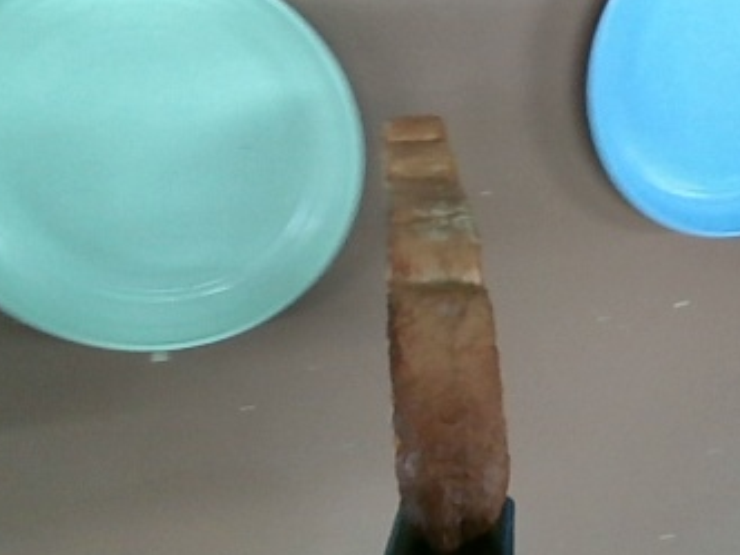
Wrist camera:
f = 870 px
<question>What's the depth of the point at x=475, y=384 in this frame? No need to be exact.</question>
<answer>Close to 140 millimeters.</answer>
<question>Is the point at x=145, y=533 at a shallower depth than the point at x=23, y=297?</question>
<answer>No</answer>
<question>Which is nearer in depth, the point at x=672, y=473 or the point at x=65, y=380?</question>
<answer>The point at x=65, y=380 is closer.</answer>
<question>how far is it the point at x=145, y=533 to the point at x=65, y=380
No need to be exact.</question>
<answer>They're about 112 millimeters apart.</answer>
